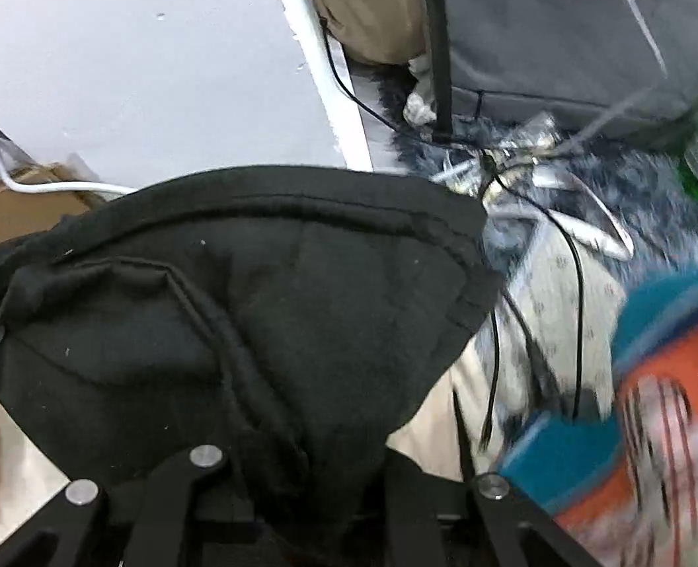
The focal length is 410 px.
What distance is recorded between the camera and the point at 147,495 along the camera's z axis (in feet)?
0.21

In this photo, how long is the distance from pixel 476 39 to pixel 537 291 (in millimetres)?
255

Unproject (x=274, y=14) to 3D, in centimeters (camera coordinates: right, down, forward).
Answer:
(-3.7, -15.4, 19.3)

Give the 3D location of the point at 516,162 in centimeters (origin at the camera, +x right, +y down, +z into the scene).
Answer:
(18.4, -12.6, 39.9)

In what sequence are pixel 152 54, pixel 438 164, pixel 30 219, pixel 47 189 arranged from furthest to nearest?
1. pixel 438 164
2. pixel 30 219
3. pixel 47 189
4. pixel 152 54

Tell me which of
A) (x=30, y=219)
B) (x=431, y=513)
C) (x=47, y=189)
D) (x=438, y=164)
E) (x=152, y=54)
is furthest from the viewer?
(x=438, y=164)

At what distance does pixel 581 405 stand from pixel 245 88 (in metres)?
0.33

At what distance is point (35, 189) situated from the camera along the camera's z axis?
0.24 meters

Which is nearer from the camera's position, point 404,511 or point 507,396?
point 404,511

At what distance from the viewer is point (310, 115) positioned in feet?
0.88

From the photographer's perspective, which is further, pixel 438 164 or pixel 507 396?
pixel 438 164

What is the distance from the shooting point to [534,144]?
0.40 metres

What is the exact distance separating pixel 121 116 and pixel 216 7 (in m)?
0.11

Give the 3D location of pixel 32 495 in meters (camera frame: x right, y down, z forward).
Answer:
(-0.386, 0.281, 0.346)

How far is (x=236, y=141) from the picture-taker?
274 mm

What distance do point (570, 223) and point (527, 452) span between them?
0.751 feet

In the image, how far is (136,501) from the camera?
64 mm

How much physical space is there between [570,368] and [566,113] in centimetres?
27.3

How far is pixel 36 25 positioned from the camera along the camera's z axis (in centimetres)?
15.0

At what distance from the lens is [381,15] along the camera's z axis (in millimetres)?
408

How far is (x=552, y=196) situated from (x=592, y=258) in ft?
0.27

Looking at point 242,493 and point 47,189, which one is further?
point 47,189

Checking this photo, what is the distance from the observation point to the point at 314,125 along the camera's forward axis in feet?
0.91
